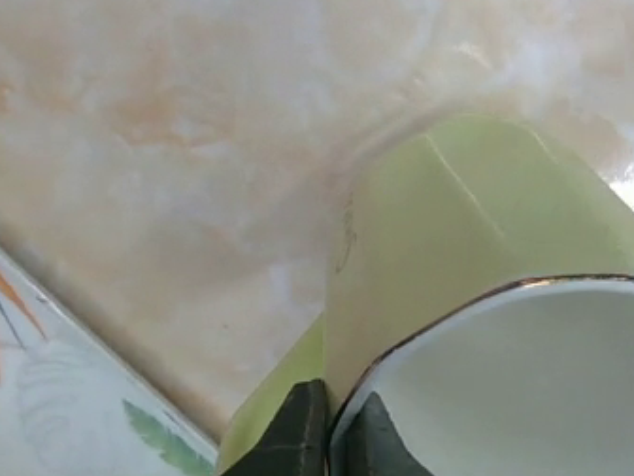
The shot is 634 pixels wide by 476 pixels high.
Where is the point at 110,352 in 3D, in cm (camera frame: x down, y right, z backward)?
(4.1, -7.3, -26.0)

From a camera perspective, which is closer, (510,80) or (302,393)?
(302,393)

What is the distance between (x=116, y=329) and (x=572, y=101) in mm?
168

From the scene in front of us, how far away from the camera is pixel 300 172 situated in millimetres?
235

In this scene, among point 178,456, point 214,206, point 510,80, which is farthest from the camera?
point 178,456

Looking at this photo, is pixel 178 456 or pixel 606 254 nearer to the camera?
pixel 606 254

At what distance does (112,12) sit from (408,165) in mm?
97

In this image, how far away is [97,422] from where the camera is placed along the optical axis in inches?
10.71

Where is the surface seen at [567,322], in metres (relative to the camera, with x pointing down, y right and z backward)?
(0.020, 0.059, -0.170)

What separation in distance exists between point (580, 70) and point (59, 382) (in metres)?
0.204

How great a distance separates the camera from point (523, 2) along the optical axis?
8.31 inches

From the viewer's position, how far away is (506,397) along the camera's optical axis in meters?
0.175

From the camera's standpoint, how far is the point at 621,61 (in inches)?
8.44

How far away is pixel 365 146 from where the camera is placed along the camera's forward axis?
0.230m

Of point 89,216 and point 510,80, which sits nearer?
point 510,80

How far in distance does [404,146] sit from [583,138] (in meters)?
0.054

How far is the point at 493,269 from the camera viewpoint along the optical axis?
0.409 ft

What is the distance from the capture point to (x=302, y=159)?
0.765ft

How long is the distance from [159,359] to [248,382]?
0.108 ft

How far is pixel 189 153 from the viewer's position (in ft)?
0.773

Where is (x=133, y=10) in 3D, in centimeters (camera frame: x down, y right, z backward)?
(-6.5, -5.3, -22.1)

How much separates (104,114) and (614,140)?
0.509 ft

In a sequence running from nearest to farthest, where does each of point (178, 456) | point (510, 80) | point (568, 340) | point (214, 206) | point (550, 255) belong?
point (550, 255) → point (568, 340) → point (510, 80) → point (214, 206) → point (178, 456)
